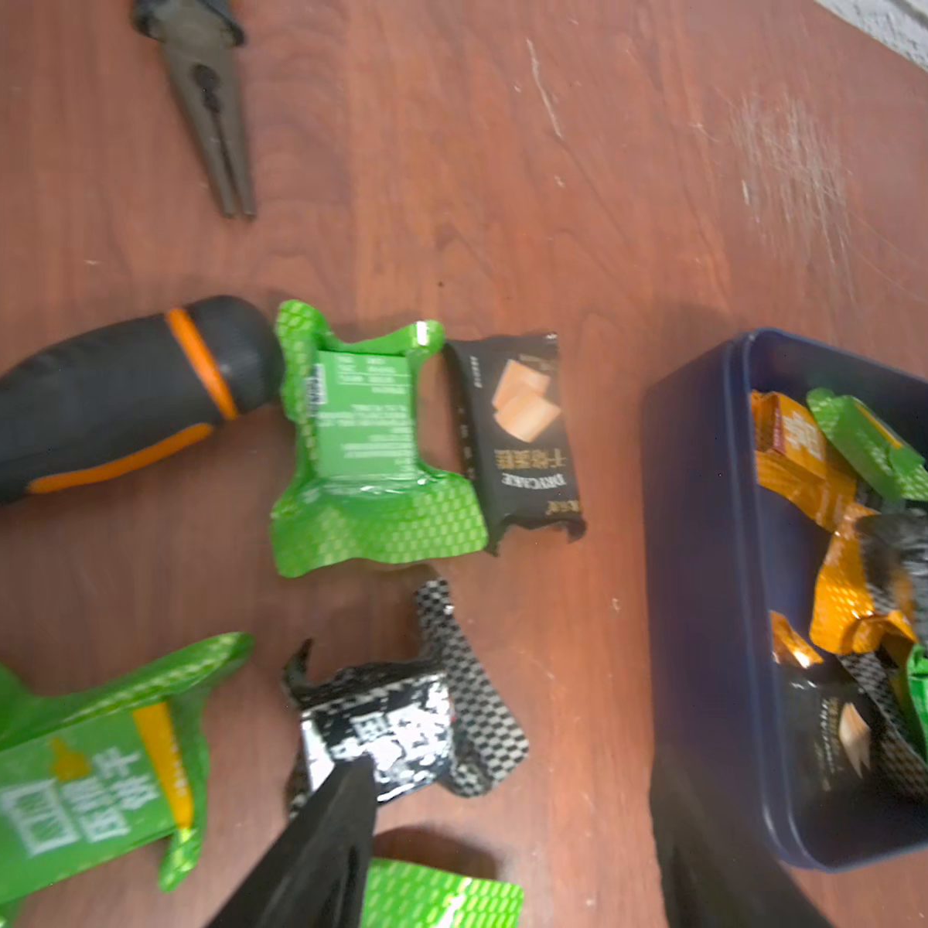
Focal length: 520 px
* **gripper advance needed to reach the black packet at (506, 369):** 14 centimeters
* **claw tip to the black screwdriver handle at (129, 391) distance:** 13 centimeters
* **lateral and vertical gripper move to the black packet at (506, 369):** Left 0 centimeters and up 3 centimeters
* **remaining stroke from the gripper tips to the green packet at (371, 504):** 8 centimeters
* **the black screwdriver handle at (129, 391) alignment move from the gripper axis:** Left 10 centimeters and up 5 centimeters
